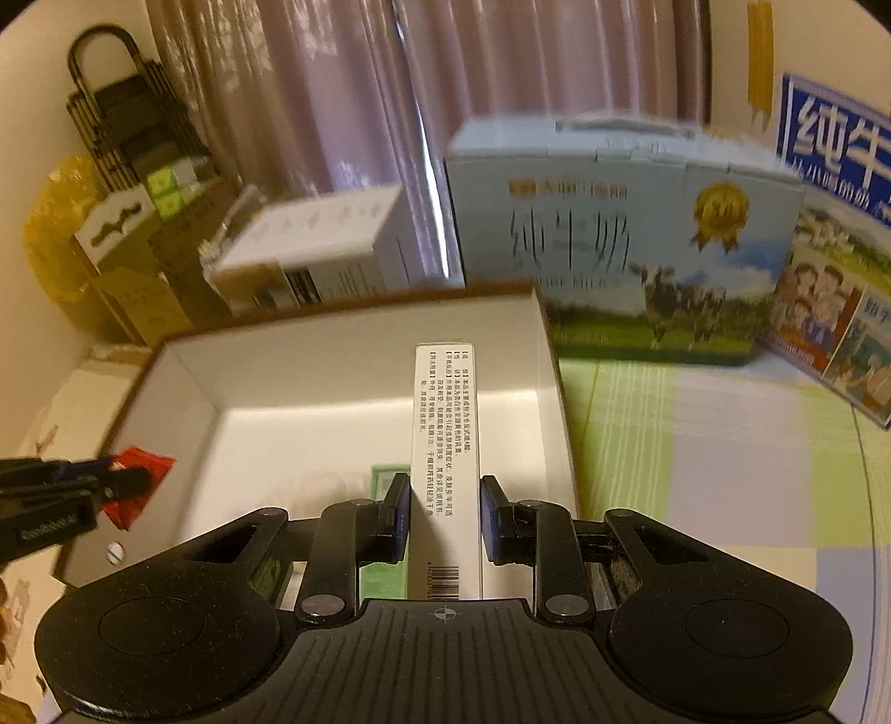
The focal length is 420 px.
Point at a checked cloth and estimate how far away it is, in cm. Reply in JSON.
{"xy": [696, 446], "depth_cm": 29.7}
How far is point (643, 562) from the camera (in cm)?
6.6
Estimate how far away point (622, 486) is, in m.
0.290
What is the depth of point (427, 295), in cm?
29.4
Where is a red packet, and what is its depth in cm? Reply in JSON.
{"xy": [155, 466], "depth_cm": 21.7}
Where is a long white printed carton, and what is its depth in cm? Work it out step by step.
Pixel: (446, 446)
Edge pixels: (410, 471), (480, 471)
Size in pixels = 480 − 410 = 70 px
Actual size ≈ 2.3 cm
Distance = focal length × actual size ÷ size in pixels = 420 × 2.3 ÷ 70 = 13.8 cm
